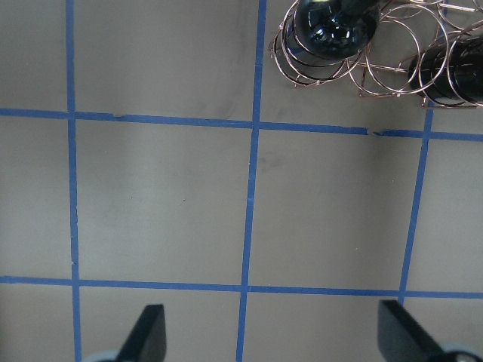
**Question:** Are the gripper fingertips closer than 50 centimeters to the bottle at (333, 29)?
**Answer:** yes

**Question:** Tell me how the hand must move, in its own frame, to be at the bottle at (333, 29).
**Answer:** right 6.0 centimeters, up 17.0 centimeters and forward 13.8 centimeters

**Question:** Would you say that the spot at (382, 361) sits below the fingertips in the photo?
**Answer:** yes

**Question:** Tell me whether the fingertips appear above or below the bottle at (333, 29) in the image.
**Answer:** below

